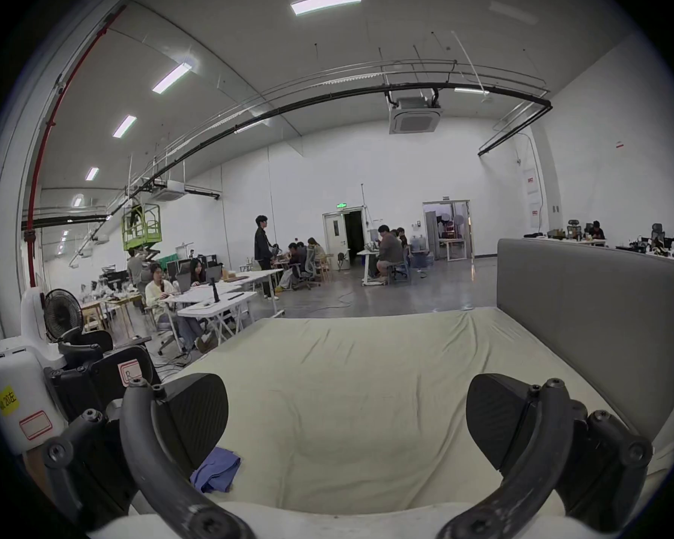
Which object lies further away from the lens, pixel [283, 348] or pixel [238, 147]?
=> Farther: pixel [238, 147]
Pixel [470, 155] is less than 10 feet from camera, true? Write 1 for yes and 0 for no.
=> 0
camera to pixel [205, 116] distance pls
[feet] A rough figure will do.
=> I'd say 14 feet.
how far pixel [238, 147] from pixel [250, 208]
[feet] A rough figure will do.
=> 8 feet or so.
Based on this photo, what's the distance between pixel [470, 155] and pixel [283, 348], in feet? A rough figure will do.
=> I'd say 27 feet.
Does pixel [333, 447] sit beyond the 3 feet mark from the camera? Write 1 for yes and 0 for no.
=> 0
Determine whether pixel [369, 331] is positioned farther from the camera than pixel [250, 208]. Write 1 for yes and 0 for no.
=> 0
